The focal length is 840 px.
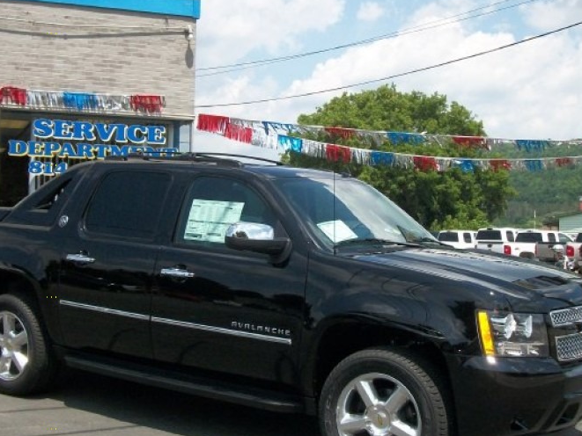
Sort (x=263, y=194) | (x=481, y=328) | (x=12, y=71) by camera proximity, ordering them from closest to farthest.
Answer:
(x=481, y=328)
(x=263, y=194)
(x=12, y=71)

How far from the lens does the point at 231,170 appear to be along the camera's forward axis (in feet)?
19.2

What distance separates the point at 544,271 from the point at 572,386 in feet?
2.94

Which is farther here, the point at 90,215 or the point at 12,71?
the point at 12,71

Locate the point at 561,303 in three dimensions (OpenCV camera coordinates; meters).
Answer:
(1.58, 0.50, 4.86)

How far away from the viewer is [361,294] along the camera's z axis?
4.89 meters

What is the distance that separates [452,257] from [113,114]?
9638 mm

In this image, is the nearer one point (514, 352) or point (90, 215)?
point (514, 352)

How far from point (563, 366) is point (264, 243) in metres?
1.89

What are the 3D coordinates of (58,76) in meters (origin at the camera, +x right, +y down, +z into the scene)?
(-3.78, -2.30, 13.74)

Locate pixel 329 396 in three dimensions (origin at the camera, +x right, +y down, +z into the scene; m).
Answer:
(0.23, 1.05, 4.96)

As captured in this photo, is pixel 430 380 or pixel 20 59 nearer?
pixel 430 380

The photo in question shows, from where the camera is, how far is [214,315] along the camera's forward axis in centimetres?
544

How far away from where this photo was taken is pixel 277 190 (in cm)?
562

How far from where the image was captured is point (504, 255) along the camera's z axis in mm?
6036

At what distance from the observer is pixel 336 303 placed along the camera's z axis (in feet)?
16.3

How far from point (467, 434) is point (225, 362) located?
1.63m

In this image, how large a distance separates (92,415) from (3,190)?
8172 mm

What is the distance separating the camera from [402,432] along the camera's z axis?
4.71 meters

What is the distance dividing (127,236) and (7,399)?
174cm

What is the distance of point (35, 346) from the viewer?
651 cm

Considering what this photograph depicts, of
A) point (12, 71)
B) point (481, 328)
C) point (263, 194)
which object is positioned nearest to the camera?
point (481, 328)

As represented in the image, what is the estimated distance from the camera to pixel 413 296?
476cm
